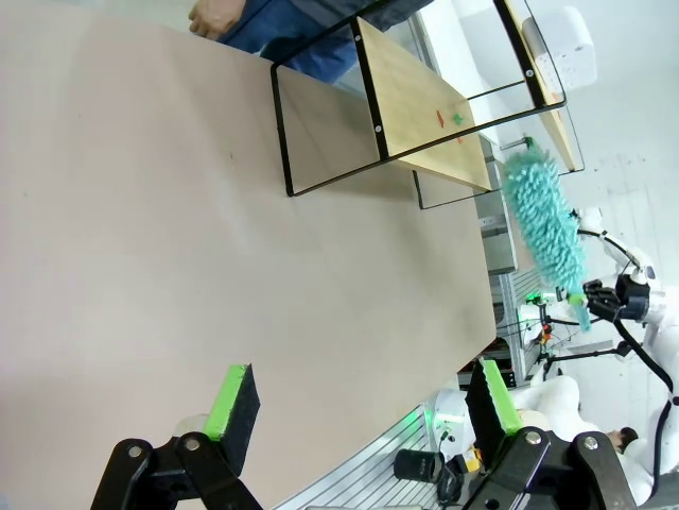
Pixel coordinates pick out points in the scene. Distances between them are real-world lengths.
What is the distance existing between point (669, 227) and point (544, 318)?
6.742 feet

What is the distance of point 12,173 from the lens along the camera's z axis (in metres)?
0.238

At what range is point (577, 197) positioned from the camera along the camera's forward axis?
315.0 centimetres

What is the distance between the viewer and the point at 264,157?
0.484m

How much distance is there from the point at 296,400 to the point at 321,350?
81mm

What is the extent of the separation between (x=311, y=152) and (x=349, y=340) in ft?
0.939

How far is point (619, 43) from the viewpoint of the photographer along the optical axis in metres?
2.220

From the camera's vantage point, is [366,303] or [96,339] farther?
[366,303]

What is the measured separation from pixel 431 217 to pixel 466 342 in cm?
32.3

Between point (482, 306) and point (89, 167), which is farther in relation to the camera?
point (482, 306)

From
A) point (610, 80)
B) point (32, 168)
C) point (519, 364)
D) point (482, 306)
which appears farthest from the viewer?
point (610, 80)

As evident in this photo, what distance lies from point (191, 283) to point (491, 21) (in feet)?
9.447

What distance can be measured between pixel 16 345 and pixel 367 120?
66.9cm

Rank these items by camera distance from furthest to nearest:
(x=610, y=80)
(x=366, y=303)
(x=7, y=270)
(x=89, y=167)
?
(x=610, y=80)
(x=366, y=303)
(x=89, y=167)
(x=7, y=270)

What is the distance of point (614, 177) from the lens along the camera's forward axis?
2868 millimetres

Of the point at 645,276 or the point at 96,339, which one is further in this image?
the point at 645,276

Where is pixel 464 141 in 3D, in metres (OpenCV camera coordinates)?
(0.222, -0.212, 0.640)

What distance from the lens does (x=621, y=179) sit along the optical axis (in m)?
2.828

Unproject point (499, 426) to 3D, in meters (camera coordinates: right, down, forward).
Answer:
(0.050, 0.052, 0.105)

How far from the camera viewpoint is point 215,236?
1.341 ft

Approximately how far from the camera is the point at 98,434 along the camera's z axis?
267 mm

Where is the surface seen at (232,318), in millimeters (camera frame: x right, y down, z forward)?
(-117, 63, 409)

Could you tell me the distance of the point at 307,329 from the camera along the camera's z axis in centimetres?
49.4
